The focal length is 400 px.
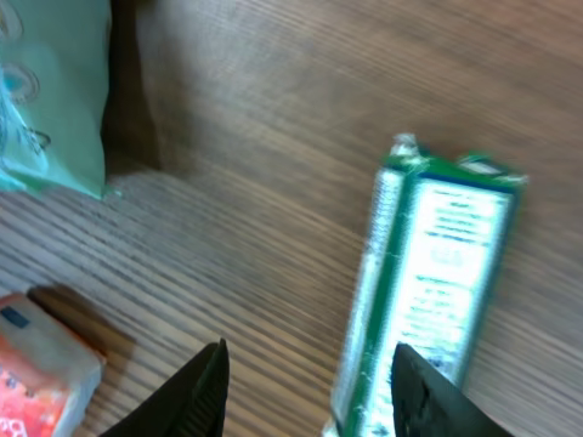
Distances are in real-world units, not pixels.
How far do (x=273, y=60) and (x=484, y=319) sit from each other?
0.381ft

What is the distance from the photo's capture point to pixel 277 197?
0.145 metres

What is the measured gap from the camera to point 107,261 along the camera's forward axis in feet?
0.552

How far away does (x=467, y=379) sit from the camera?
0.137 metres

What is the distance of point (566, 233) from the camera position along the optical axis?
0.401 feet

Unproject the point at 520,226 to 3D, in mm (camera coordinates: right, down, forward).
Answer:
(75, 3, 125)

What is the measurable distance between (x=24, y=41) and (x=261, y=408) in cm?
15.3

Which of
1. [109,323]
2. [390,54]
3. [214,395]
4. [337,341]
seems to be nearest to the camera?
[214,395]

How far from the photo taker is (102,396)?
0.181 metres

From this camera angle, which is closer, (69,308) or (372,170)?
(372,170)

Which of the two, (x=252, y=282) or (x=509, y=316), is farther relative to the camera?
(x=252, y=282)

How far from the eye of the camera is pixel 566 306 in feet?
0.412

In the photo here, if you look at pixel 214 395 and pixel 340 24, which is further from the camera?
pixel 340 24

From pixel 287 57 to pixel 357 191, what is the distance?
5.2 centimetres

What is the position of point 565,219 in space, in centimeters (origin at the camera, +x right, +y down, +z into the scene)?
(8.8, 0.0, 12.2)

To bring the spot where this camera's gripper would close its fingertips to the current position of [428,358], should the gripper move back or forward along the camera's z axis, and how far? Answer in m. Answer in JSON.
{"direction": "forward", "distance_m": 0.017}

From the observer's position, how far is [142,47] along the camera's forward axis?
5.86 inches

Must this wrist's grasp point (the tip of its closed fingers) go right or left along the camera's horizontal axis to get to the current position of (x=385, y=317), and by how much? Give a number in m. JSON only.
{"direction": "right", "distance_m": 0.023}

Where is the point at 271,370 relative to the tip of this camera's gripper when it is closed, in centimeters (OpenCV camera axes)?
(-1.2, 2.6, 6.2)

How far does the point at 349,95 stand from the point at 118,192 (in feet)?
0.324

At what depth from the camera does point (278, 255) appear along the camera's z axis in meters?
0.148

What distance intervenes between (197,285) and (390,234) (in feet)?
0.277

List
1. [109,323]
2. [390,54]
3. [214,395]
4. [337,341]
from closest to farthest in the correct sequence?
1. [214,395]
2. [390,54]
3. [337,341]
4. [109,323]

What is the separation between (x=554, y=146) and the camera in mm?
119

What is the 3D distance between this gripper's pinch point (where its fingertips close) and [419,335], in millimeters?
36

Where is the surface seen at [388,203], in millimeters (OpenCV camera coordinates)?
(28, -4, 115)

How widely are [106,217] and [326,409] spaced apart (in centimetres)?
11.7
